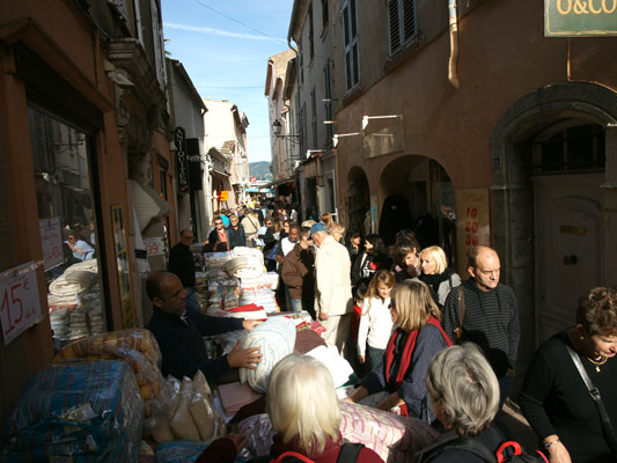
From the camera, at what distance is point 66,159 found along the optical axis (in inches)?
146

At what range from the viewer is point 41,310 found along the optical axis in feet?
8.44

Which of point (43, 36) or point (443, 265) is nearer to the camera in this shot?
point (43, 36)

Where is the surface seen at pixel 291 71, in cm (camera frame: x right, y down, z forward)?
(-101, -937, 2620)

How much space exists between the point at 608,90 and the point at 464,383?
3159 millimetres

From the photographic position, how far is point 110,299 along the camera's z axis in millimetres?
4496

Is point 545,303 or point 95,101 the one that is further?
point 545,303

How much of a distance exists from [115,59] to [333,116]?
30.3ft

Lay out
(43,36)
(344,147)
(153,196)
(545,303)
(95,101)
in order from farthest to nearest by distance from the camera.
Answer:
(344,147) > (153,196) > (545,303) > (95,101) > (43,36)

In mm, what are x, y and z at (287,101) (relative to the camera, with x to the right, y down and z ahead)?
(-1572, -9898, 34081)

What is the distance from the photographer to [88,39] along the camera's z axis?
4.38 meters

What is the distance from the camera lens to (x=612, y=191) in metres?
3.70

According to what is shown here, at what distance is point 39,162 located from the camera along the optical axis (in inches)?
123

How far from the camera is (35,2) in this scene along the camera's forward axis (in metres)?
2.98

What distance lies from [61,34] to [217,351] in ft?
9.31

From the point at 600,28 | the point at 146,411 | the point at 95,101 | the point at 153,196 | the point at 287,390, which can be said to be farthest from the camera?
the point at 153,196

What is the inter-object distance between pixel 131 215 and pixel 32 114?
2.99 meters

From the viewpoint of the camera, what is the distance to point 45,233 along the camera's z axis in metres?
3.04

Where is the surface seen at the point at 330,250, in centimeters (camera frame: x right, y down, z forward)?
(28, 24, 561)

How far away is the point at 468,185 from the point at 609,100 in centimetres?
243

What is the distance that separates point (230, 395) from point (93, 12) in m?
4.15

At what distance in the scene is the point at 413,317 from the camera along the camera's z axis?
294 cm

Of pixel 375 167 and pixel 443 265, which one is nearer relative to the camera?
pixel 443 265
